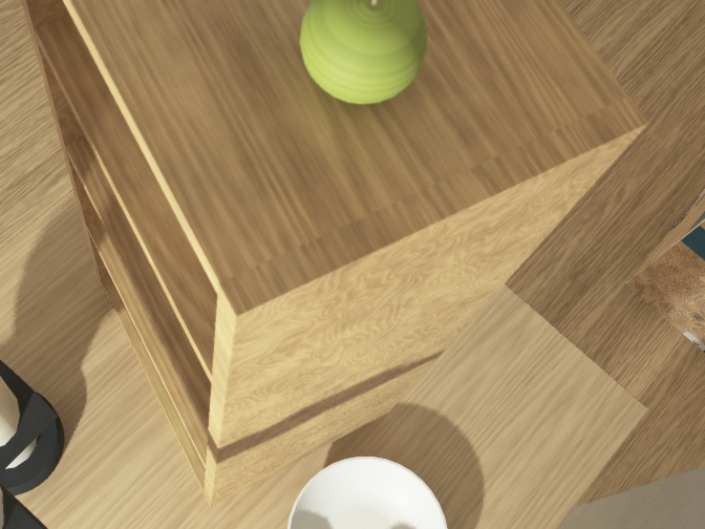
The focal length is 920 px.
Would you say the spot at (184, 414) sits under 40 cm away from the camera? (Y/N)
N
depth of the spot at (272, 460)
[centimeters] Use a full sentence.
The spot at (272, 460) lies at roughly 93.2 cm from the camera.
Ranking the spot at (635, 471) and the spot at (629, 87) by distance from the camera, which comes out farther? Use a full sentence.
Between the spot at (635, 471) and the spot at (629, 87), the greater distance from the camera belongs to the spot at (629, 87).
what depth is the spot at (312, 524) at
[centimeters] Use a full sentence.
Seen from the camera, the spot at (312, 524) lies at a depth of 103.4 cm.
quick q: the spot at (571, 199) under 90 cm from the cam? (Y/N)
Y
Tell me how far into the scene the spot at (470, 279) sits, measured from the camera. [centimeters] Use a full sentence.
Seen from the camera, the spot at (470, 279) lies at a depth of 60.8 cm.
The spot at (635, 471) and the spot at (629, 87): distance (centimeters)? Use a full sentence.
From the spot at (635, 471) to the spot at (629, 87) it is 97.4 cm.
